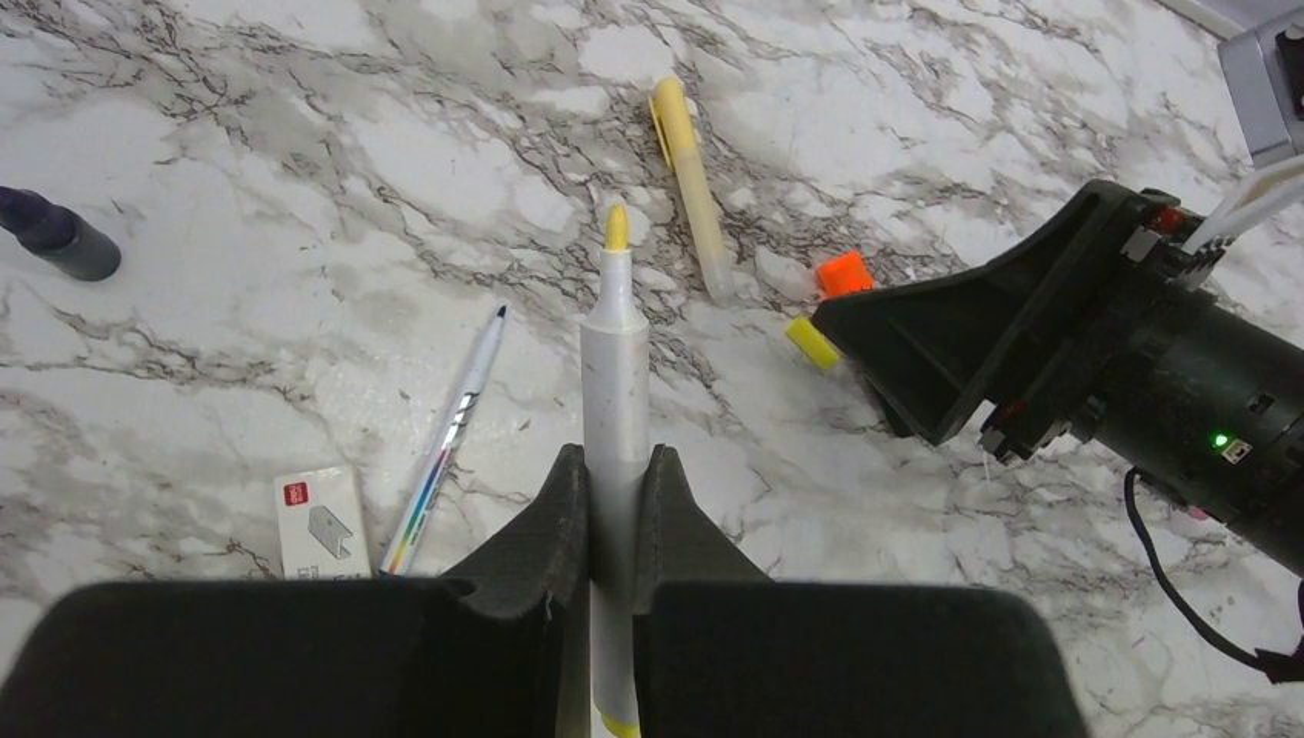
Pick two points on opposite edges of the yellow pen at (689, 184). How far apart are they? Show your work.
Real size ≈ 11.9 cm
Opposite edges: (661, 81), (722, 300)
Size in pixels = √((722 - 661)² + (300 - 81)²) = 227 px
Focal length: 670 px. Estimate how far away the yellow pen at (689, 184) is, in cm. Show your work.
Depth = focal length × real size / size in pixels = 670 × 11.9 / 227 = 35.1 cm
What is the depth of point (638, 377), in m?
0.117
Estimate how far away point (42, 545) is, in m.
0.252
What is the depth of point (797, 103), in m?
0.391
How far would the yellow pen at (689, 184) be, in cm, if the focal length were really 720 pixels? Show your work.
Depth = focal length × real size / size in pixels = 720 × 11.9 / 227 = 37.7 cm
